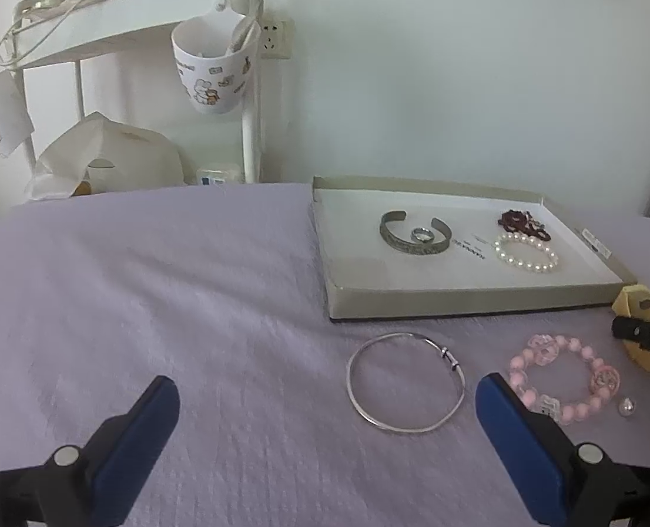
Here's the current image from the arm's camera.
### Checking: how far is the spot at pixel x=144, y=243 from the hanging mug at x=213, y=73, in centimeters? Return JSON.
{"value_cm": 19.3}

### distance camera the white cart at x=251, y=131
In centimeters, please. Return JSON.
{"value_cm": 45.8}

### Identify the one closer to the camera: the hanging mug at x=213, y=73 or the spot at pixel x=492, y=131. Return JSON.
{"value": "hanging mug at x=213, y=73"}

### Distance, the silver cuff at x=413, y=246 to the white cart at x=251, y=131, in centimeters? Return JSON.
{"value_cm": 28.6}

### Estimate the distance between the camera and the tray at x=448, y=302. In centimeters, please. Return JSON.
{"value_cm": 22.8}

